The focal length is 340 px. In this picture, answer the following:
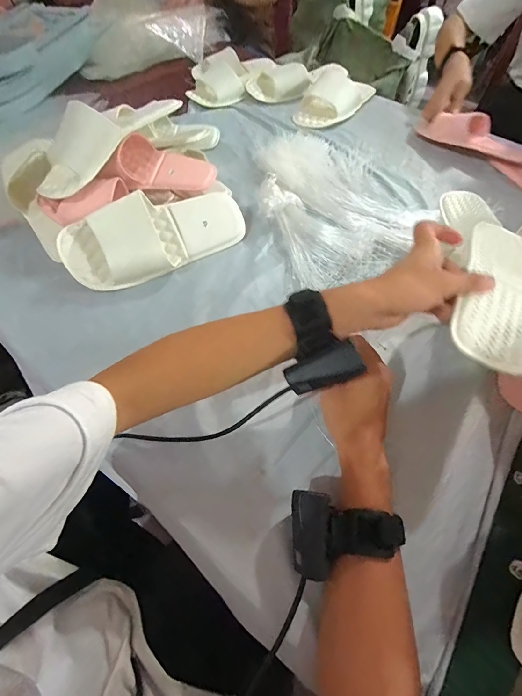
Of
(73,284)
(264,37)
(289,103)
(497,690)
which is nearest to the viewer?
(497,690)

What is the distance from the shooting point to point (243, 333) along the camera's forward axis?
0.317 meters

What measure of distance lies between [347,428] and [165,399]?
18.2 cm

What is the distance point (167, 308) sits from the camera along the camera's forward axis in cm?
50.0

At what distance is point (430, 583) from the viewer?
317 millimetres

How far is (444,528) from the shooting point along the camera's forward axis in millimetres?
339

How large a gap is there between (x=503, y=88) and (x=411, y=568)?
1331 millimetres

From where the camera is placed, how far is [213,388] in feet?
1.068

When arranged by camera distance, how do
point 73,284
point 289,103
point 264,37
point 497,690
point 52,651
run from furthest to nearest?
point 264,37
point 289,103
point 73,284
point 52,651
point 497,690

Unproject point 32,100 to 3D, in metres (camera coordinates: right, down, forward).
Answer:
(-0.532, -0.575, 0.783)

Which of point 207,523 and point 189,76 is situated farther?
point 189,76

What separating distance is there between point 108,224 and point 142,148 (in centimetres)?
18.8

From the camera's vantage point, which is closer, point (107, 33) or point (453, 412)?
point (453, 412)

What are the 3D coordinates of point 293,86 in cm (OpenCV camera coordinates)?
(7.9, -62.3, 80.3)

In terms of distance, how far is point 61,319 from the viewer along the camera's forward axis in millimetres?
510

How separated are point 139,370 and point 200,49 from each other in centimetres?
104.0

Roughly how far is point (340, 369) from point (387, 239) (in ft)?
1.030

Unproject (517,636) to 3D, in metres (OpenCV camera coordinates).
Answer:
(0.205, 0.231, 0.269)

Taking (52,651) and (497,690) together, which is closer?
(497,690)

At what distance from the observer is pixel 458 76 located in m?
0.671

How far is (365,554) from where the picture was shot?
286 mm

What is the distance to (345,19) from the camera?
1197 mm

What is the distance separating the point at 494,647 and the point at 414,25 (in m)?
1.439
